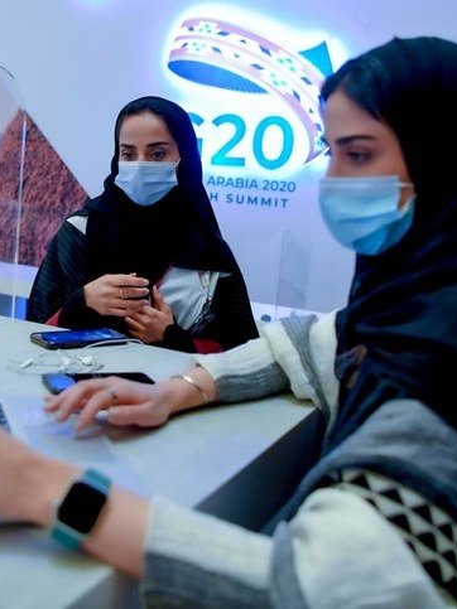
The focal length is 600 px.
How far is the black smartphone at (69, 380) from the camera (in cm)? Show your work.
Edges: (42, 384), (144, 373)
Real size across the view ≈ 16.7 cm
Apparent size = √((144 - 42)² + (384 - 373)²) = 103 px
Distance from the camera = focal length · real size / apparent size = 600 · 16.7 / 103 = 97.3 cm
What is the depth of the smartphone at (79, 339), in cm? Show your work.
Edges: (31, 341), (126, 336)
Real size across the view ≈ 19.9 cm
Apparent size = √((126 - 31)² + (341 - 336)²) = 95 px
Distance from the camera = focal length · real size / apparent size = 600 · 19.9 / 95 = 125.7 cm
